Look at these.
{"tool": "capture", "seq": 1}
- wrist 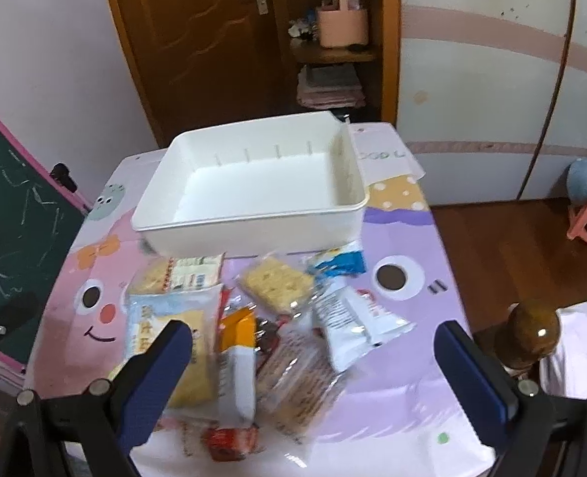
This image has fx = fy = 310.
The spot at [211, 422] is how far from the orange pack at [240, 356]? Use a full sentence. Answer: A straight line from the orange pack at [240, 356] to the spot at [211, 422] would be 8.4 centimeters long.
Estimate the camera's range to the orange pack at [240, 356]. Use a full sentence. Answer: The orange pack at [240, 356] lies at roughly 27.6 centimeters from the camera.
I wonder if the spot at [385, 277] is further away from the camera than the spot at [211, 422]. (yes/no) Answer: Yes.
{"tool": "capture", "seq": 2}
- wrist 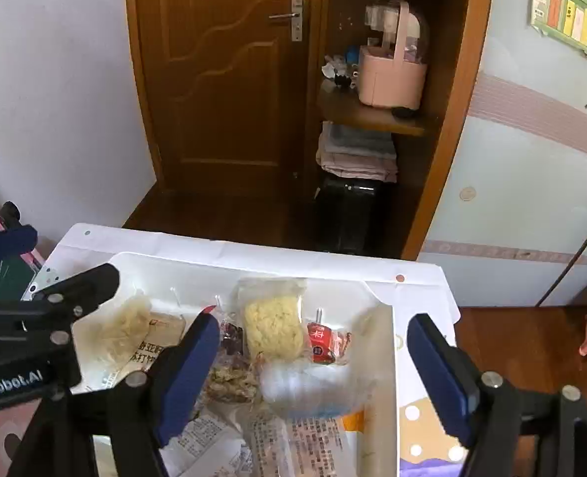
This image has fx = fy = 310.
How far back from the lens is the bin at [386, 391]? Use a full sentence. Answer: In camera coordinates, the bin at [386, 391] has a depth of 22.9 centimeters.
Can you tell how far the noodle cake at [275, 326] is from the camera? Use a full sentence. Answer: The noodle cake at [275, 326] appears at a camera distance of 27.8 centimeters.
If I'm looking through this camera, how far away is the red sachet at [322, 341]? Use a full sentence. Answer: The camera sees the red sachet at [322, 341] at a depth of 30.3 centimeters.
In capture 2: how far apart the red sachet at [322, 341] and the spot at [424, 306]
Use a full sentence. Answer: The straight-line distance between the red sachet at [322, 341] and the spot at [424, 306] is 15.8 centimeters.
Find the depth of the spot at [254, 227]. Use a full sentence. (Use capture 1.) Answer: The spot at [254, 227] lies at roughly 36.3 centimeters from the camera.
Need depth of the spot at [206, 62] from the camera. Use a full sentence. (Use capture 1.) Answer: The depth of the spot at [206, 62] is 139.0 centimeters.
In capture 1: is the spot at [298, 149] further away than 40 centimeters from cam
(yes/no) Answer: Yes.
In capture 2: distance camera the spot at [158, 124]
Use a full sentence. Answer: The estimated depth of the spot at [158, 124] from the camera is 140.8 centimeters.
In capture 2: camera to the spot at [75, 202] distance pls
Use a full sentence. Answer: The spot at [75, 202] sits 100.1 centimeters from the camera.
